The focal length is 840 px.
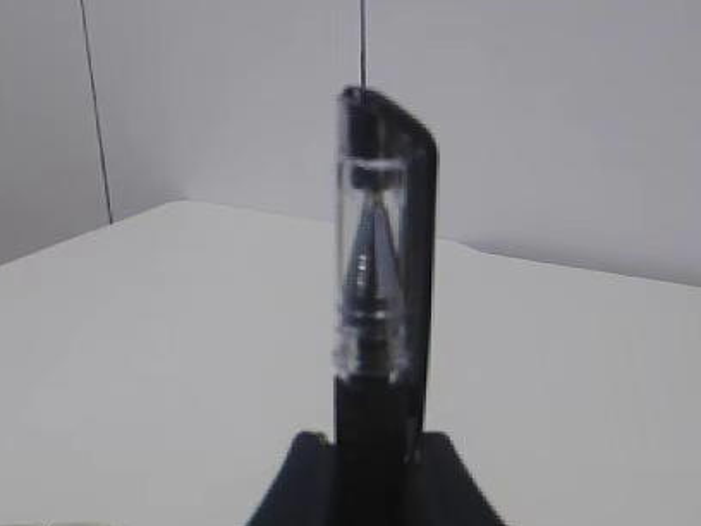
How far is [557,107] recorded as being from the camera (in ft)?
2.867

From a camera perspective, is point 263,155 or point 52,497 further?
point 263,155

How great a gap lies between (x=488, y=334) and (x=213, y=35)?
56.5 centimetres

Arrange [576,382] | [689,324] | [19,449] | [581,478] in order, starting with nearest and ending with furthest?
[581,478], [19,449], [576,382], [689,324]

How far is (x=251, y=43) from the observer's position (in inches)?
41.14

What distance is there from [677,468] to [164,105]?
840mm

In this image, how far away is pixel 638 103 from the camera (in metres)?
0.830

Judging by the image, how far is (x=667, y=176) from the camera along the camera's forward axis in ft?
2.748

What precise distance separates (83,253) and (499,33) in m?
0.516

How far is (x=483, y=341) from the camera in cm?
72.1

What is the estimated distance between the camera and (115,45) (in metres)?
1.157

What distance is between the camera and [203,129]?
3.694 feet

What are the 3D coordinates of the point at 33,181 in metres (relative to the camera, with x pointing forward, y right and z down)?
(1.327, -0.490, -0.126)

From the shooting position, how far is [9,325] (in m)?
0.775

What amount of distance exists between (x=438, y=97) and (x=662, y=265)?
30.1cm

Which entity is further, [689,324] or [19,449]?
[689,324]

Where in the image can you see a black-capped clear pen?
[382, 332]

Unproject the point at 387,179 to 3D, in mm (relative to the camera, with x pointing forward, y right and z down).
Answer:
(107, 5, -11)
